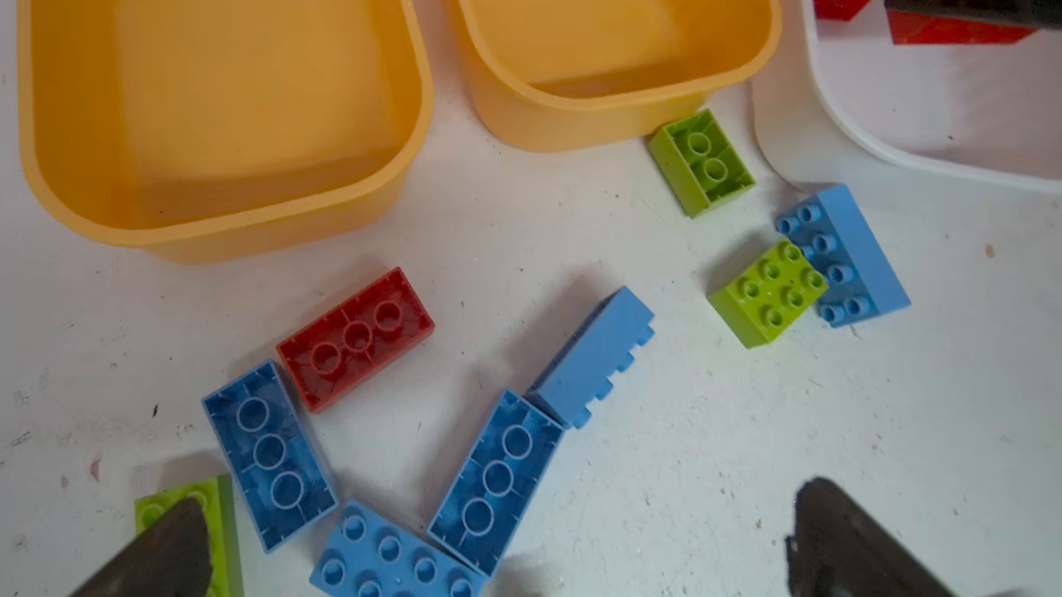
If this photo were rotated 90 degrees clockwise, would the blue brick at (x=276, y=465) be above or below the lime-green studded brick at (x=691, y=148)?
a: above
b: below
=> a: above
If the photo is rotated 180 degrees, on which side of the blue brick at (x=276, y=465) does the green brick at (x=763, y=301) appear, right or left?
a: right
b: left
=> b: left
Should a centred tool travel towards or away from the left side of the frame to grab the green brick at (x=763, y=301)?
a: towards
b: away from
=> b: away from
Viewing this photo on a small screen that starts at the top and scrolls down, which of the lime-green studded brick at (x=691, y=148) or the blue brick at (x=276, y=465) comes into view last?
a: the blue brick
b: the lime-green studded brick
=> a: the blue brick
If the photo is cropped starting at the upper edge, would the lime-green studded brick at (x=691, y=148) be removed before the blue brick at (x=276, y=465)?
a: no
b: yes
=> b: yes
